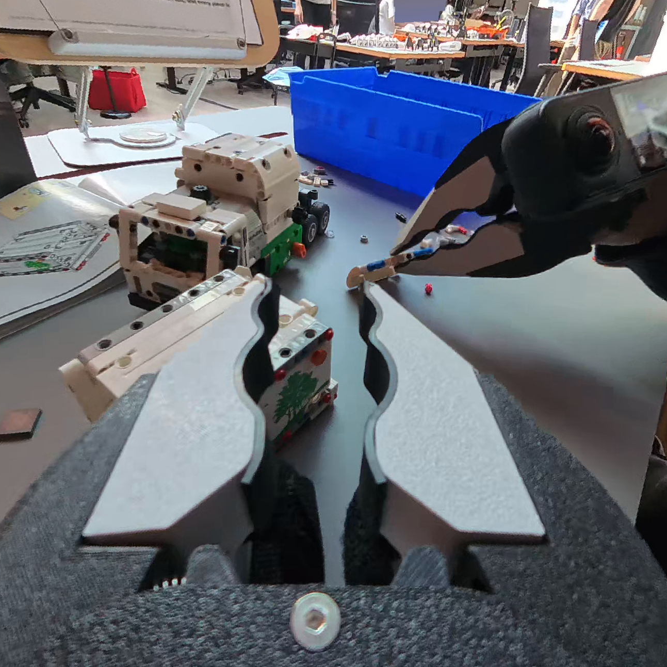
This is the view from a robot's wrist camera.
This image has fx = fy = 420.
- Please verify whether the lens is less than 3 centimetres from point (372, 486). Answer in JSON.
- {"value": false}
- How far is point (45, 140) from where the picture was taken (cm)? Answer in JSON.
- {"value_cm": 55.0}
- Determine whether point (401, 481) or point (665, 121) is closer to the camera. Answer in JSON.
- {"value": "point (401, 481)"}
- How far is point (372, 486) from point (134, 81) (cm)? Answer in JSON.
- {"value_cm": 445.6}
